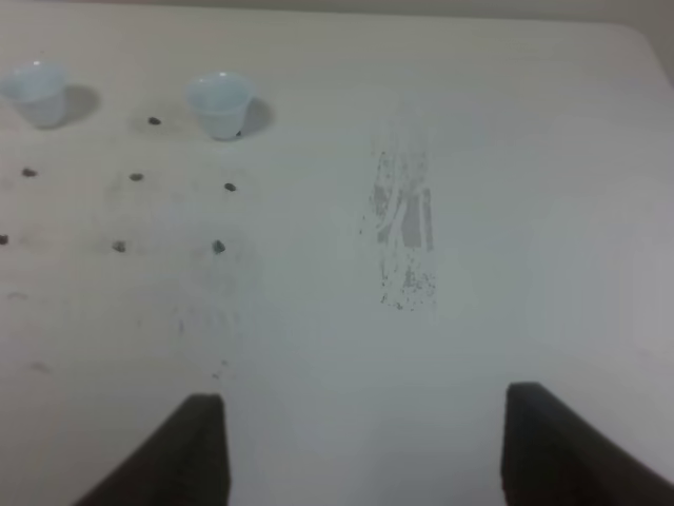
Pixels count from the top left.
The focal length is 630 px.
> Can you tell if point x=439, y=459 is more than 20 centimeters away from the camera? (yes/no)
yes
> Work out how far point x=521, y=108 is from the camera's viewpoint. A rough figure will do.
roughly 59 centimeters
> Depth to point x=571, y=257, please. A rough figure will do.
roughly 48 centimeters
> Which sits closer to the camera, point x=88, y=473 or point x=645, y=303, in this frame?
point x=88, y=473
> camera to point x=568, y=124 distance pls
A rough figure will do.
roughly 58 centimeters
> Compute the norm of the vector from point x=521, y=108 to point x=88, y=473. A rough figure will do.
roughly 47 centimeters
> What's the depth of point x=489, y=420 in this frame? A rough figure will do.
roughly 39 centimeters
